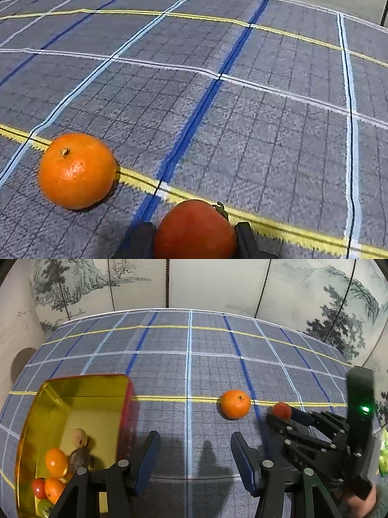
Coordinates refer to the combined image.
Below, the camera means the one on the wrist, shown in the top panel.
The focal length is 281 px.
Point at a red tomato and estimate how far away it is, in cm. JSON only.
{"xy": [194, 246], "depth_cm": 9.8}
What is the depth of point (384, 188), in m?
0.138
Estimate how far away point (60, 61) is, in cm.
23.9
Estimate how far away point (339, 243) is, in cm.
12.0
